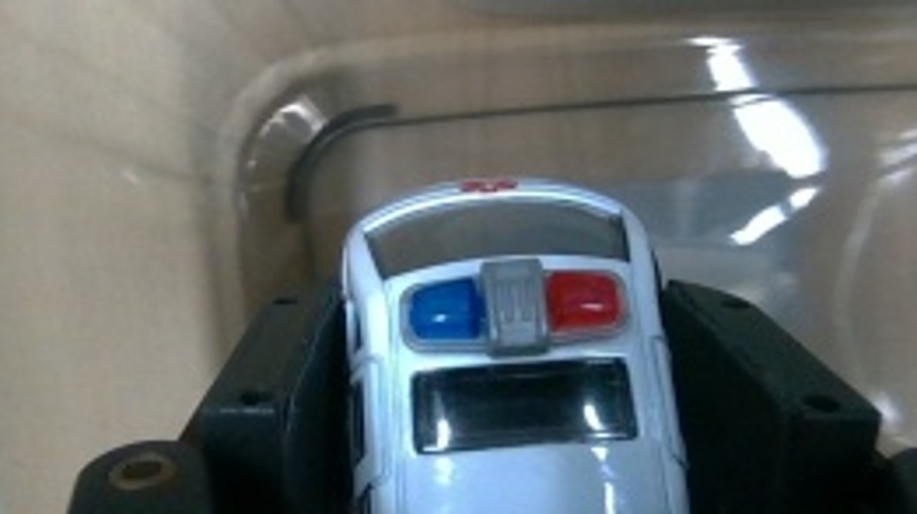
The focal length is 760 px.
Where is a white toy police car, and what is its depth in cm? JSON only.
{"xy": [519, 414], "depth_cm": 8.5}
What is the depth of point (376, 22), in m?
0.161
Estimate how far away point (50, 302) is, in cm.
16.8
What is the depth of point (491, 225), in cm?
9.9
